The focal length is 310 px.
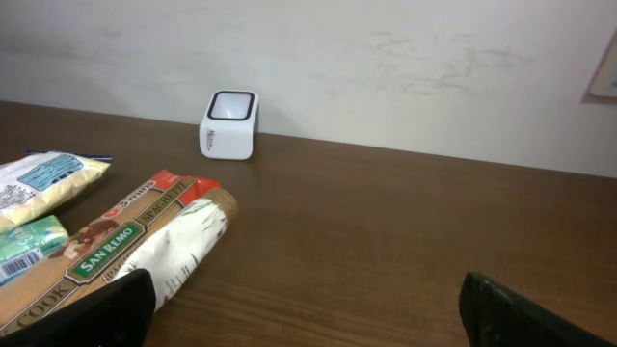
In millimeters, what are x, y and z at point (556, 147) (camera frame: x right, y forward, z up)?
(454, 560, 44)

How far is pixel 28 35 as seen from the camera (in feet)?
2.175

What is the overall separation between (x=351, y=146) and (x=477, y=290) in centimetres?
54.6

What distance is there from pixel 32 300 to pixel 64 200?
159mm

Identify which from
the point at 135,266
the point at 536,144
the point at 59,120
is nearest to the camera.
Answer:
the point at 135,266

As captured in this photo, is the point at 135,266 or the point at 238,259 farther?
the point at 238,259

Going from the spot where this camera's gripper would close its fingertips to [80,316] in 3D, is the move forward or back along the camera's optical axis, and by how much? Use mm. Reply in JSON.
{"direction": "back", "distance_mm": 29}

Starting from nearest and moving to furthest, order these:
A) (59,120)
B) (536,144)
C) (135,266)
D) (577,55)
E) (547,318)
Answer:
(547,318) → (135,266) → (577,55) → (536,144) → (59,120)

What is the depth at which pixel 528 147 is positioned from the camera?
1.869 feet

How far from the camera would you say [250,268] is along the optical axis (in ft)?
1.075

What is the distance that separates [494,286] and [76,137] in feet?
2.346

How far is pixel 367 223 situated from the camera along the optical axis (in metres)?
0.408

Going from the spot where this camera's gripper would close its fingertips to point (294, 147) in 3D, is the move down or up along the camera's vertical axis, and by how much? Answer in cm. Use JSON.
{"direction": "up", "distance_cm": 8.1}

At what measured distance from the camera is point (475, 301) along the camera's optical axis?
8.6 centimetres

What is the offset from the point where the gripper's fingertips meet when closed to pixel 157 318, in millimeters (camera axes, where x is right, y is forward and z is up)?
(-129, 177, -93)

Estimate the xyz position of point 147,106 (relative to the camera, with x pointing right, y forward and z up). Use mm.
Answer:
(-349, 685, 145)

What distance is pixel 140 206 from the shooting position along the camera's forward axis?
34.4 centimetres

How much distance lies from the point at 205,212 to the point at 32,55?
680 mm

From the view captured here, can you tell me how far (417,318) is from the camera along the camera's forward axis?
28.6 centimetres

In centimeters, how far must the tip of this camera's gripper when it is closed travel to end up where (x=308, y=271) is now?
24.4

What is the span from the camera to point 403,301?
302mm

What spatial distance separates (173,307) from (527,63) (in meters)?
0.614

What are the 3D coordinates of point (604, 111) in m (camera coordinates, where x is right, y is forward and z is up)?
(0.500, 0.518, 0.102)

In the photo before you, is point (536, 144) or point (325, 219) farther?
point (536, 144)

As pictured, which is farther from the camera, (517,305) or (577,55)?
(577,55)

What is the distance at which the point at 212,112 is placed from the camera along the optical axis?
54.5 cm

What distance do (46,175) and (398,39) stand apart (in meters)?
0.543
